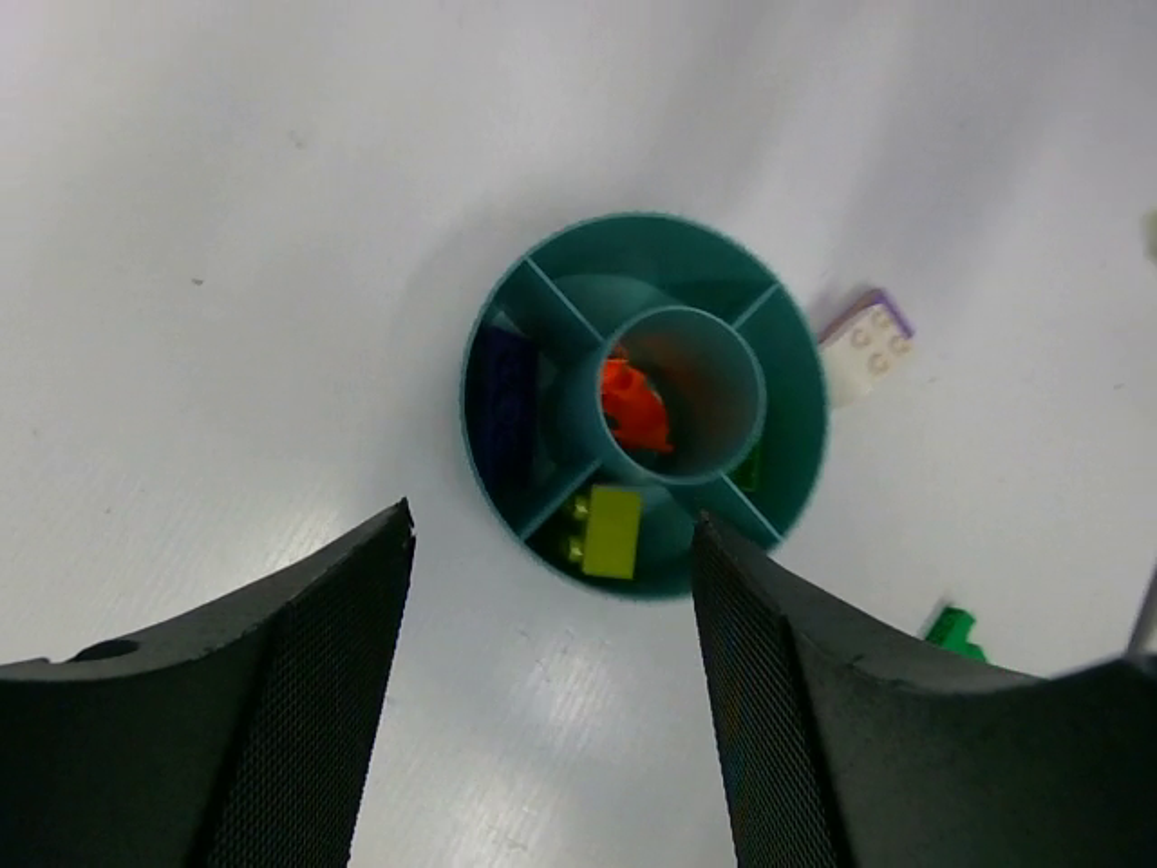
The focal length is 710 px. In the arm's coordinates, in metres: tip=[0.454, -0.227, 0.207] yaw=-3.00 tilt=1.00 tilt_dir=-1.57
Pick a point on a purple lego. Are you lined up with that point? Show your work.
Purple lego: at (503, 360)
Spot straight below the gripper: (498, 517)
Offset right in the image: about 0.005 m
Offset up in the image: about 0.064 m
Image right, in the arm's axes = (cos(yaw), sin(yaw)) = (cos(-3.00), sin(-3.00)) = (-0.990, -0.141)
Image up, in the arm's axes = (-sin(yaw), cos(yaw)) = (0.141, -0.990)
Move = offset right * image right + offset up * image up = 0.005 * (-0.990, -0.141) + 0.064 * (0.141, -0.990) = (0.004, -0.064) m
New position = tip + move = (0.454, -0.227) + (0.004, -0.064) = (0.458, -0.291) m
Distance to move = sqrt(0.004^2 + (-0.064)^2) = 0.064 m
Lined up (within 0.02 m)? 0.064 >= 0.02, so no
